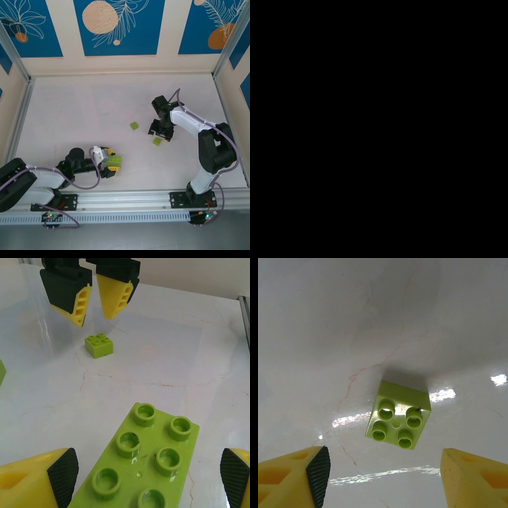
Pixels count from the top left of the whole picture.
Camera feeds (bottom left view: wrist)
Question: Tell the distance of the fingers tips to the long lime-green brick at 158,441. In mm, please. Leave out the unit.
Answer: 12

